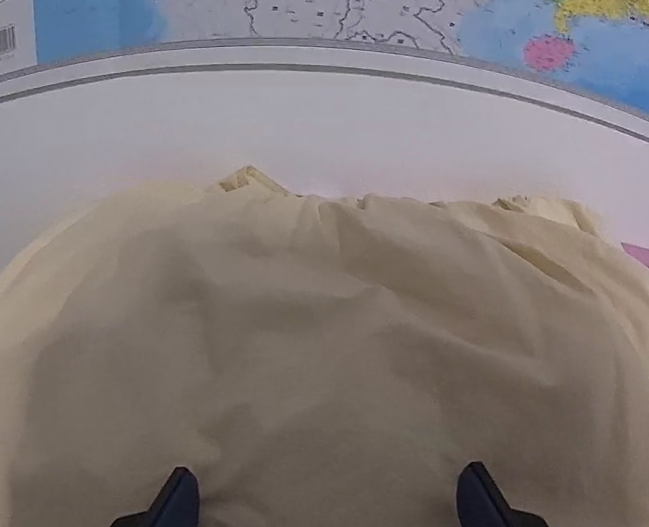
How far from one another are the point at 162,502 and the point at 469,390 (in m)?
0.097

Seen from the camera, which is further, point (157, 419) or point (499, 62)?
point (499, 62)

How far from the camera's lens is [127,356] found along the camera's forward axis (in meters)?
0.152

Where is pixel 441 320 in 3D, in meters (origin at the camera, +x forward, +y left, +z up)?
(0.159, -0.042, -0.020)

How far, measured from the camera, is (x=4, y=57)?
265mm

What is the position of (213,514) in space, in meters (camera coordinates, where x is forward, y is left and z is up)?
(0.108, 0.032, -0.069)

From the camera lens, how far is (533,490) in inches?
4.30

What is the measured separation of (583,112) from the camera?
278 millimetres

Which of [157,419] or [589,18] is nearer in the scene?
[157,419]

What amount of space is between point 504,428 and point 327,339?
65mm

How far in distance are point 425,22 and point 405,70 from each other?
0.038 m

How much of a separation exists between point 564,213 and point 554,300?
142 mm

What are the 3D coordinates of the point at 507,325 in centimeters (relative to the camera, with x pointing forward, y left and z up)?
(15.4, -6.7, -2.1)

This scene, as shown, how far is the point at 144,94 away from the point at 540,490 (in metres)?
0.323

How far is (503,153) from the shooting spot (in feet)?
0.983

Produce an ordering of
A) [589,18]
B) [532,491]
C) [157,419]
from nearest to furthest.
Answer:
[532,491], [157,419], [589,18]

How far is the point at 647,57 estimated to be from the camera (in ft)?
0.815

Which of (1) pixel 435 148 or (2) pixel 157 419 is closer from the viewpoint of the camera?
(2) pixel 157 419

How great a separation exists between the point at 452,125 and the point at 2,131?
1.149 feet

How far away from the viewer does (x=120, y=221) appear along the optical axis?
0.779 feet

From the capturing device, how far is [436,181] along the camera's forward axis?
31.3 centimetres

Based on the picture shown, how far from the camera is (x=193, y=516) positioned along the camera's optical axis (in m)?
0.100

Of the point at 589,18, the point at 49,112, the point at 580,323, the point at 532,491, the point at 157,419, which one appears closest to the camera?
the point at 532,491
